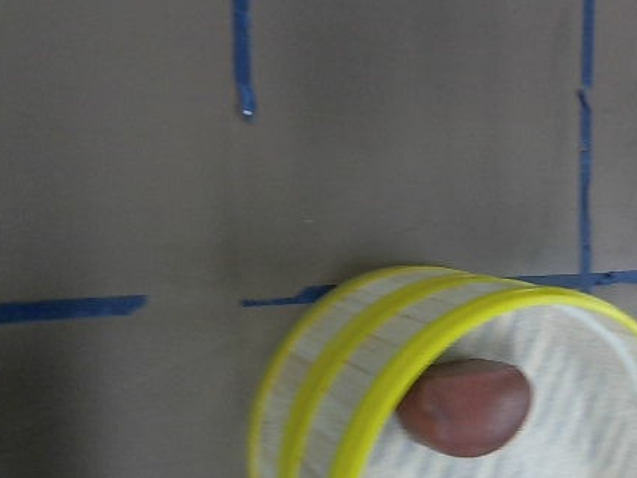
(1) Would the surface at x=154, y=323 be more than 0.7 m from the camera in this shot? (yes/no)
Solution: No.
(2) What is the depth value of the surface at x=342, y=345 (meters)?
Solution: It's about 0.336 m away.
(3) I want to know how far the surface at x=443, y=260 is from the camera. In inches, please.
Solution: Close to 17.1 in.
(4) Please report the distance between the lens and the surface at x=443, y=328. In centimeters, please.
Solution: Depth: 29.8 cm.
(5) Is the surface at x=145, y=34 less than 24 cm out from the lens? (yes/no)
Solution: No.
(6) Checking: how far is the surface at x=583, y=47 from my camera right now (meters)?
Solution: About 0.464 m.
